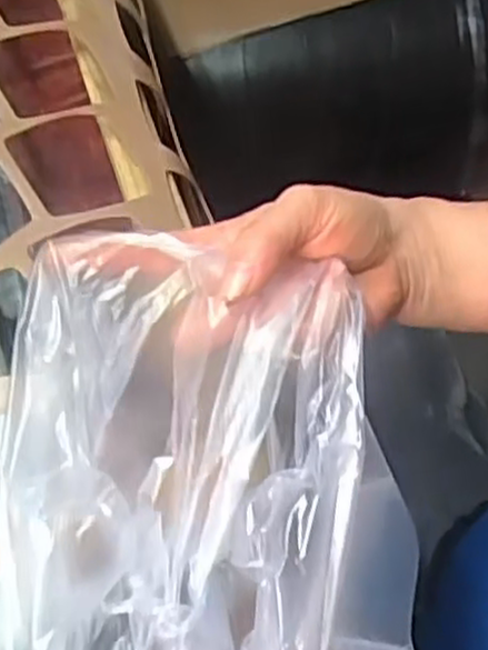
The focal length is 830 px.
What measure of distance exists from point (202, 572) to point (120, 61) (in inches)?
14.59

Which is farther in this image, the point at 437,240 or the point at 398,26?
the point at 398,26

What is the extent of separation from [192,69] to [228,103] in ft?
0.27

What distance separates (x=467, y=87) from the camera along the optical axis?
49.78 inches

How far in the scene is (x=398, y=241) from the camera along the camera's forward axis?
1.235 ft

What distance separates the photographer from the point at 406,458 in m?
1.35

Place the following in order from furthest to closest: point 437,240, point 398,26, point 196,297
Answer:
point 398,26 > point 437,240 > point 196,297

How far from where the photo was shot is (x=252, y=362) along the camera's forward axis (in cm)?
32.6

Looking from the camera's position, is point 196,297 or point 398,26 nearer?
point 196,297

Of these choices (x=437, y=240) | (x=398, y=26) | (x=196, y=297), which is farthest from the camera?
(x=398, y=26)

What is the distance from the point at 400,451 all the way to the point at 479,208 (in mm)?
988

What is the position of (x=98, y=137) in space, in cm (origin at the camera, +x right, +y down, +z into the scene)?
(-9.3, -12.1, 55.5)

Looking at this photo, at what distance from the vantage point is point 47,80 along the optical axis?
59.2cm

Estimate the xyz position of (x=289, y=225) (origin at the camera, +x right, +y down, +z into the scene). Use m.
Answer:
(0.019, -0.040, 0.334)

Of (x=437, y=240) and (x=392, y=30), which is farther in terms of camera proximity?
(x=392, y=30)

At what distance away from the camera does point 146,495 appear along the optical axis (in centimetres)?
35.1

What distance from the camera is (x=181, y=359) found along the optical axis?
34.7 cm

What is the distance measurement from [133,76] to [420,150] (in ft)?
2.84

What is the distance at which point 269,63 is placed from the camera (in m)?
1.19

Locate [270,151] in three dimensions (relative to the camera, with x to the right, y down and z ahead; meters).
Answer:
(0.043, -0.266, 1.298)

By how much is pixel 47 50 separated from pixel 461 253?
35.0 centimetres

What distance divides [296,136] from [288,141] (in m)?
0.01

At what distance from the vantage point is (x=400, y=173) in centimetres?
136.6
